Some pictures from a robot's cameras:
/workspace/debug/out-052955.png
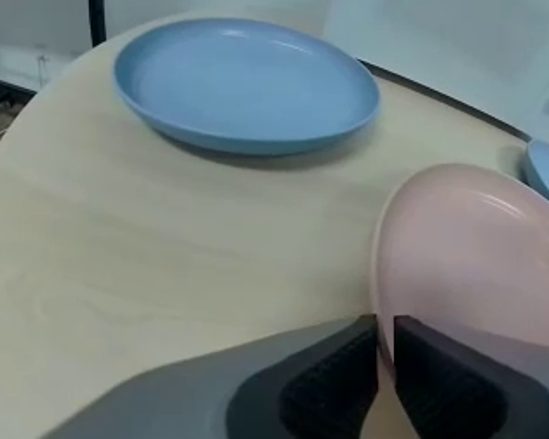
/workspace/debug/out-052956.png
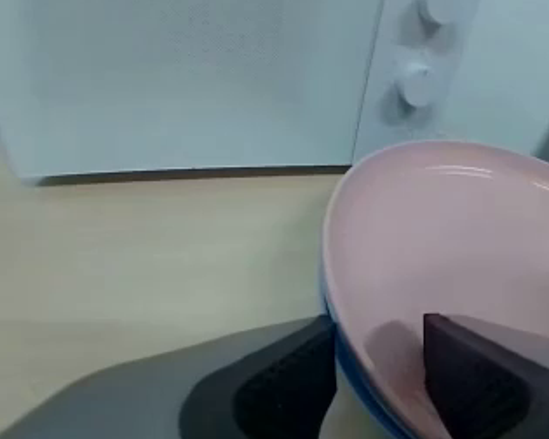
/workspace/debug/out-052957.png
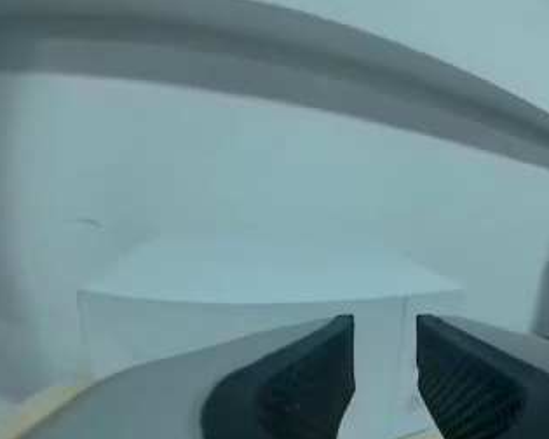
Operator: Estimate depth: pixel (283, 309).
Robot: The distance between the lens and pixel (283, 309) is 26.9 centimeters.
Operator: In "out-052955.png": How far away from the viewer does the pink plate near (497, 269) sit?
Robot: The depth of the pink plate near (497, 269) is 14.3 centimeters.
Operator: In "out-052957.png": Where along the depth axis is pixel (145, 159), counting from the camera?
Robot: The camera is separated from pixel (145, 159) by 65.2 centimeters.
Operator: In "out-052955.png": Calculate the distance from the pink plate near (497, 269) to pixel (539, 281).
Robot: The distance separating the pink plate near (497, 269) and pixel (539, 281) is roughly 4.8 centimeters.
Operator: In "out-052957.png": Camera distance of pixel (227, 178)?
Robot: Looking through the camera, pixel (227, 178) is about 66.4 centimeters away.
